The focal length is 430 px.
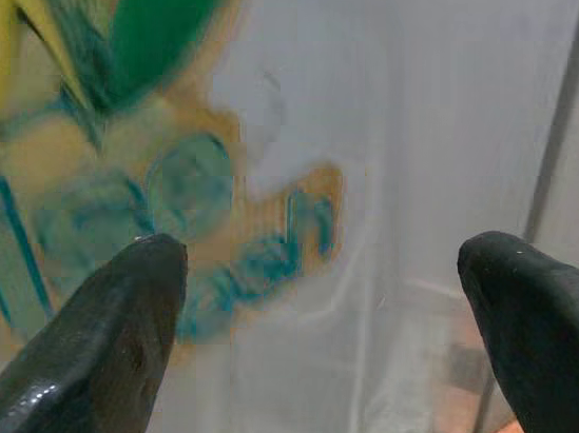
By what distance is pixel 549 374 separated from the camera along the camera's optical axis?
0.223 ft

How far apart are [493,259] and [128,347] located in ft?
0.23

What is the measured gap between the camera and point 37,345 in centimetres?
6.1

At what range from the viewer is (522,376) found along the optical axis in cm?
7.7

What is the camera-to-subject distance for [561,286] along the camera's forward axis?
0.225 feet

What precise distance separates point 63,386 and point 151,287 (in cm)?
2.3

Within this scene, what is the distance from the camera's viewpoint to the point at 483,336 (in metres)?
0.09

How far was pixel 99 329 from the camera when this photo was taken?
0.206 feet

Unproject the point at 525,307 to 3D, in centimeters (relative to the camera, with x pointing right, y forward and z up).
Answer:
(4.1, 7.3, -1.6)

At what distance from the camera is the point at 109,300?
0.222 ft

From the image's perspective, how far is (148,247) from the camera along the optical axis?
3.51 inches

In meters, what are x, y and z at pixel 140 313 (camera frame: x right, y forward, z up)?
(-0.025, 0.071, -0.016)

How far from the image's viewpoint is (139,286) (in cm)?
7.3

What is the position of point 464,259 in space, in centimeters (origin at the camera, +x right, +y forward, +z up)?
(4.0, 9.7, -1.0)
